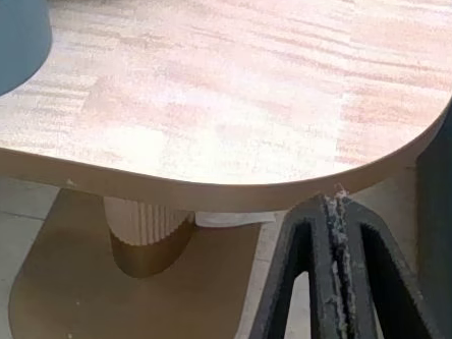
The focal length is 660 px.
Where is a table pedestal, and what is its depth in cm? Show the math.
Position in the image: (120, 335)
Endpoints: (15, 281), (238, 324)
Size in the image = sqrt((238 - 15)^2 + (324 - 281)^2) = 227 px
True size: about 39.5 cm
Distance from the camera = focal length * true size / size in the image = 660 * 39.5 / 227 = 114.8 cm
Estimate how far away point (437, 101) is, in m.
0.35
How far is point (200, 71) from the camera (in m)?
0.36
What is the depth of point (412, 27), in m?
0.39
